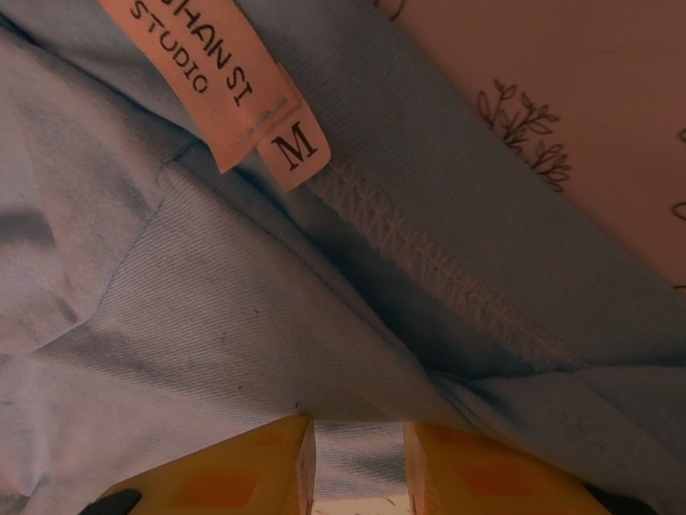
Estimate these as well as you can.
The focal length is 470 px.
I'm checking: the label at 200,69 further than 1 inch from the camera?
Yes
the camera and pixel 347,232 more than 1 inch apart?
Yes
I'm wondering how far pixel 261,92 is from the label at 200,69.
My estimate is 0.5 inches.
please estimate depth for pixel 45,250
About 4.8 inches.
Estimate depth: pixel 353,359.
3.4 inches from the camera.
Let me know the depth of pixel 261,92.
The depth is 2.8 inches.
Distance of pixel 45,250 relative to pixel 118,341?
That's roughly 1.2 inches.
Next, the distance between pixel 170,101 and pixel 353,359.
2.2 inches
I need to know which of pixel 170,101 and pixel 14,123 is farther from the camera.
Pixel 14,123 is the more distant one.
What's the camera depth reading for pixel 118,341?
About 4.8 inches from the camera.
